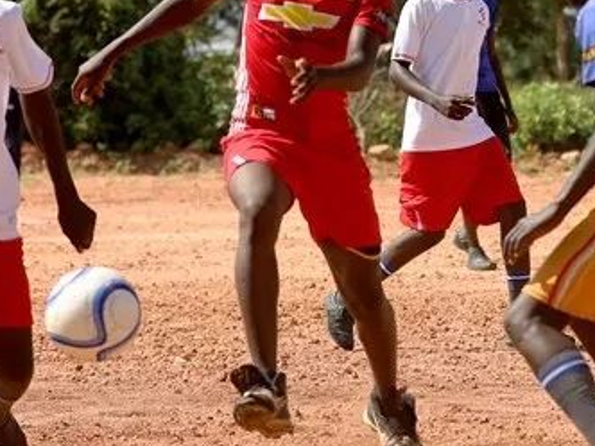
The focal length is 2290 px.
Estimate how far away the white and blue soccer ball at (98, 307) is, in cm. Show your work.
Opposite edges: (43, 312), (142, 312)
Actual size ≈ 31.1 cm
Size in pixels = 142 − 43 = 99 px
Distance from the camera = focal length × actual size ÷ size in pixels = 2290 × 31.1 ÷ 99 = 719.4 cm
